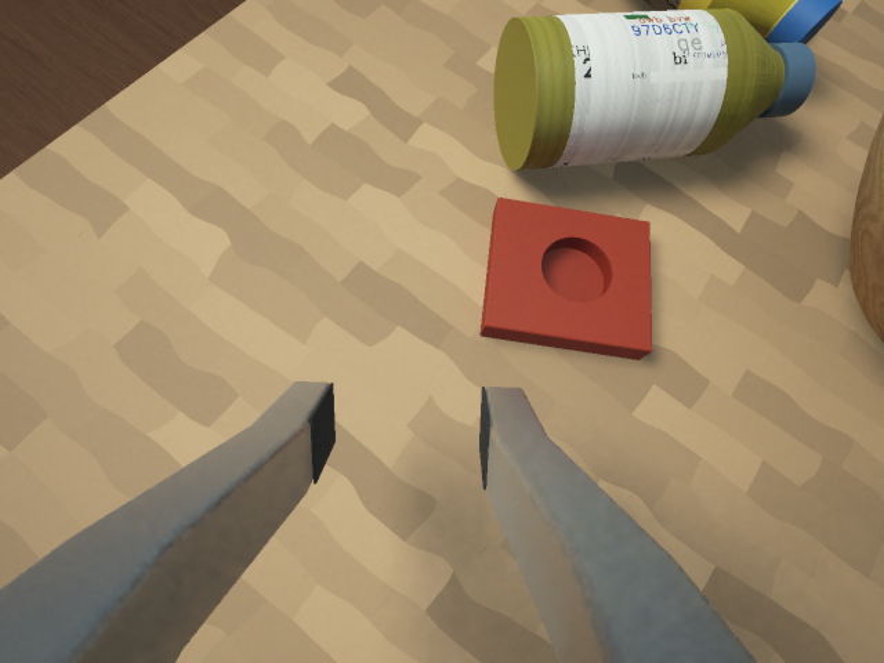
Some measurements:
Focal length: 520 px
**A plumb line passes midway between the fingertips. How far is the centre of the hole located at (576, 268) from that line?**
Approx. 3.8 in.

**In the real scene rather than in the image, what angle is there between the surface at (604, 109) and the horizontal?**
Approx. 56°.

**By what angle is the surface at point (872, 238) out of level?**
Approx. 59°.

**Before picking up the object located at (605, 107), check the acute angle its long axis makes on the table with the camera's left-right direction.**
Approx. 10°.

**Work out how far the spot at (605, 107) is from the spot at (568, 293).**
Approx. 2.8 in.

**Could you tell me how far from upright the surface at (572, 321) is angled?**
Approx. 90°.

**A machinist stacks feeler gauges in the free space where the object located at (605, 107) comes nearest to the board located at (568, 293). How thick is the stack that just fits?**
Approx. 0.5 in.

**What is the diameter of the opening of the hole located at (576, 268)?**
Approx. 1.2 in.

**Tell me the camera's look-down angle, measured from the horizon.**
Approx. 69°.

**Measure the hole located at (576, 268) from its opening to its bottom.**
Approx. 0.4 in.

